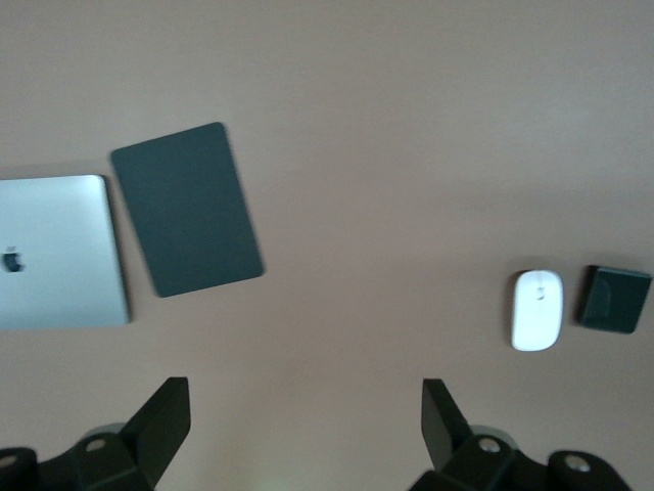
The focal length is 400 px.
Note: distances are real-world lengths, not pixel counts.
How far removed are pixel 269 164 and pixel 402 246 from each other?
20.3 cm

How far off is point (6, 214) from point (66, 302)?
0.460 ft

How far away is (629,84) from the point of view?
0.469 m

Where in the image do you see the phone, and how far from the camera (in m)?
[612, 299], 0.513 m

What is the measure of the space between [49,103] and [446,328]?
0.602 m

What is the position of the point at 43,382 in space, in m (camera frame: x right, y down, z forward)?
(-0.435, 0.200, 0.595)

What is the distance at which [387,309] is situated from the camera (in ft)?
1.784

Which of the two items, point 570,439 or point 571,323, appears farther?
point 570,439

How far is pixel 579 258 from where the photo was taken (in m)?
0.517

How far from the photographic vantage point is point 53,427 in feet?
2.005

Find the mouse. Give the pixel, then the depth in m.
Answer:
[536, 309], 0.509 m

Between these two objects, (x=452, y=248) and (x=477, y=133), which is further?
(x=452, y=248)

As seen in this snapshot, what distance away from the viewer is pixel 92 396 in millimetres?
596

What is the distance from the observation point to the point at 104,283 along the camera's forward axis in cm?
54.4

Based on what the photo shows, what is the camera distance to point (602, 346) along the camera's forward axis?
542mm

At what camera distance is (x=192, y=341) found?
1.862ft

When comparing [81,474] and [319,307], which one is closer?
[81,474]

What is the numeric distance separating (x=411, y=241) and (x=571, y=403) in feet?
1.097

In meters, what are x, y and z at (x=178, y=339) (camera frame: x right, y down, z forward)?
(-0.219, 0.128, 0.568)
